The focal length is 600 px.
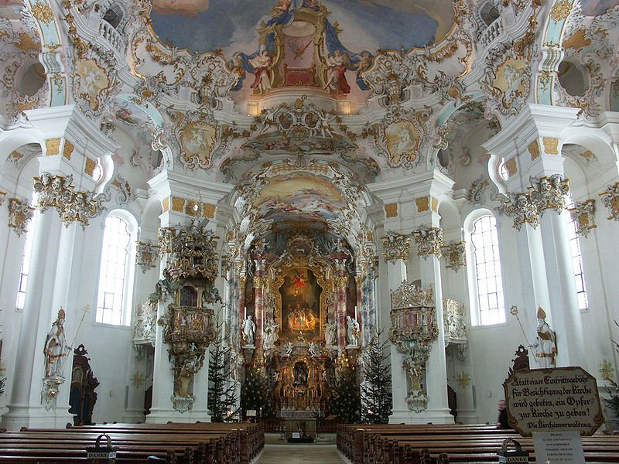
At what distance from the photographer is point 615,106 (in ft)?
50.4

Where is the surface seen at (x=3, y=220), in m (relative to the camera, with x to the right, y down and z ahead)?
(-8.20, -0.30, 16.06)

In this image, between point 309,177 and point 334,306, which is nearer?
point 309,177

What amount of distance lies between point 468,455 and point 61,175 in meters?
10.6

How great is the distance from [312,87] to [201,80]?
3.53m

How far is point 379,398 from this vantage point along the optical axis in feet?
59.5

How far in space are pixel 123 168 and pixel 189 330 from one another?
6.69 metres

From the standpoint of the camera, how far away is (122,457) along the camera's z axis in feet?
20.8

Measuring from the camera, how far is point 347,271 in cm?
3388

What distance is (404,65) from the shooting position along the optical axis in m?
18.6

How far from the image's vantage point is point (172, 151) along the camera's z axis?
18234mm

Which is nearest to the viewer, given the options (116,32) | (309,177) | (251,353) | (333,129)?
(116,32)

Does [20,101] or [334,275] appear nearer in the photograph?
[20,101]

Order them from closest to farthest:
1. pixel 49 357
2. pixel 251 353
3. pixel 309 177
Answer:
pixel 49 357 < pixel 309 177 < pixel 251 353

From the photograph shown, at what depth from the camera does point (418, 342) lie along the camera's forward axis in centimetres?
1680

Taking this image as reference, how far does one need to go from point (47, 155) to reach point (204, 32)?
22.4ft

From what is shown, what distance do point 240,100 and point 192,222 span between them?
4.62 meters

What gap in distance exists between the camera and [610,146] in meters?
15.0

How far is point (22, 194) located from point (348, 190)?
36.9 feet

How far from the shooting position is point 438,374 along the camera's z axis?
16656 mm

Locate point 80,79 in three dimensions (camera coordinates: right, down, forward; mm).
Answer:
(-5399, -3596, 14109)

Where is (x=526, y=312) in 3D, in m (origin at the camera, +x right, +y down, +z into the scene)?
(4.92, 1.83, 13.59)

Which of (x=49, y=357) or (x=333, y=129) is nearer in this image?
(x=49, y=357)
